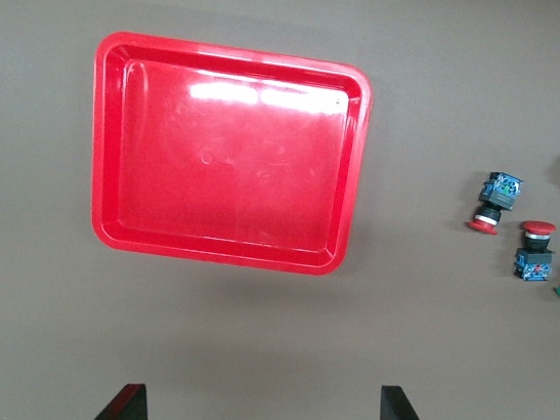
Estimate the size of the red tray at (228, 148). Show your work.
Real size: about 33.2 cm
Edges: (93, 136), (358, 175)
Size in the image = sqrt((358 - 93)^2 + (175 - 136)^2) = 268 px
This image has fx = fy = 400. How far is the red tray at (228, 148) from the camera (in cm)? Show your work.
Distance = focal length * real size / size in the image = 400 * 33.2 / 268 = 49.6 cm
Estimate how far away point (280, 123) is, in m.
0.508
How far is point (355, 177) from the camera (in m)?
0.497
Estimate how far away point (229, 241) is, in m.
0.544
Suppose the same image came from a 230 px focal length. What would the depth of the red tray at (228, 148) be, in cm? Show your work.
Distance = focal length * real size / size in the image = 230 * 33.2 / 268 = 28.5 cm
